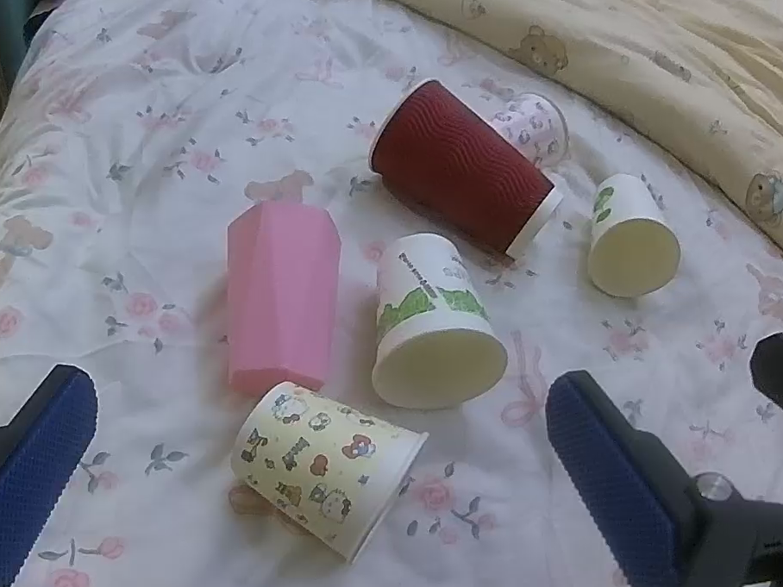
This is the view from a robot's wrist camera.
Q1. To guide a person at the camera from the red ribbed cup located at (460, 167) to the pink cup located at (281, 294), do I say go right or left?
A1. left

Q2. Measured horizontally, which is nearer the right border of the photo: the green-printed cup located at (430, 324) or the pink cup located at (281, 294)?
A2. the green-printed cup

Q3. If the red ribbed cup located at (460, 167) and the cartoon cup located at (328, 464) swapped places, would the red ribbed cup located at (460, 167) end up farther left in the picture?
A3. yes

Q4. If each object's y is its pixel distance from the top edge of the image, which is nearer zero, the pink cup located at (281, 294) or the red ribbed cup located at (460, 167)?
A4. the red ribbed cup

